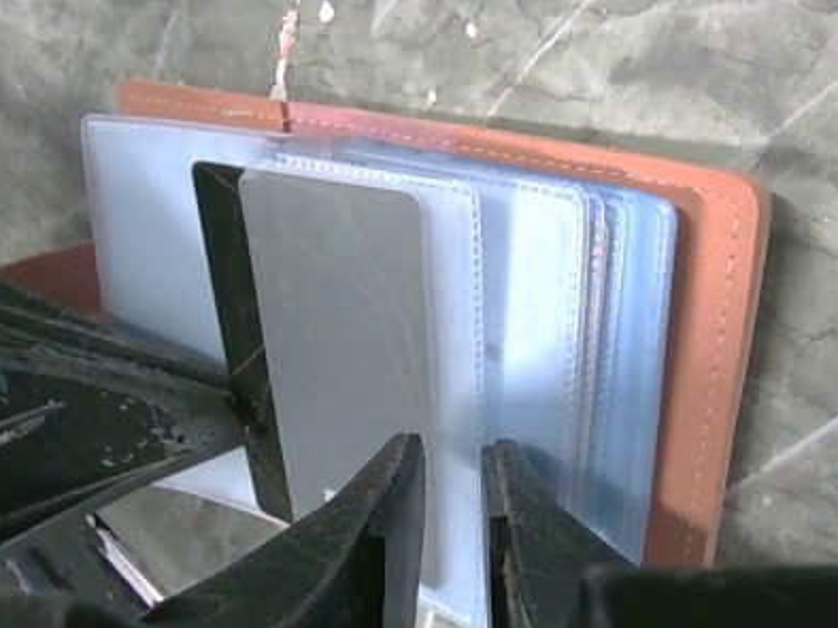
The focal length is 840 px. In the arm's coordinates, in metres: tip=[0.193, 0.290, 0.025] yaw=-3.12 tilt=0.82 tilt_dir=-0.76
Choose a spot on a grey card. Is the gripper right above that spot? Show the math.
Grey card: pixel (339, 273)
Spot straight below the gripper: (483, 437)
Offset right in the picture ≈ -0.029 m
Offset up in the picture ≈ 0.028 m
Picture right, in the arm's axes = (cos(yaw), sin(yaw)) = (cos(-3.12), sin(-3.12)) = (-1.000, -0.022)
Picture up, in the arm's axes = (-sin(yaw), cos(yaw)) = (0.022, -1.000)
Move = offset right × picture right + offset up × picture up = -0.029 × (-1.000, -0.022) + 0.028 × (0.022, -1.000) = (0.030, -0.027) m
New position = tip + move = (0.193, 0.290) + (0.030, -0.027) = (0.223, 0.263) m
Length of the move = √(0.030² + (-0.027)²) = 0.040 m
Lined up (within 0.02 m)? 0.040 ≥ 0.02, so no
